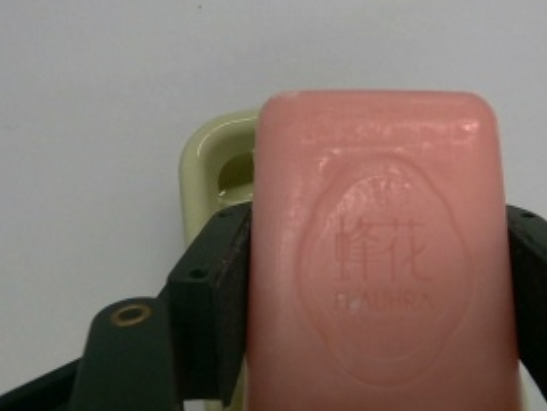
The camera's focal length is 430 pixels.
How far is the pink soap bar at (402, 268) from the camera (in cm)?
8.2
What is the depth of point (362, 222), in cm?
7.9
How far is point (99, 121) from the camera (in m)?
0.178
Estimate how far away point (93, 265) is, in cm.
15.5
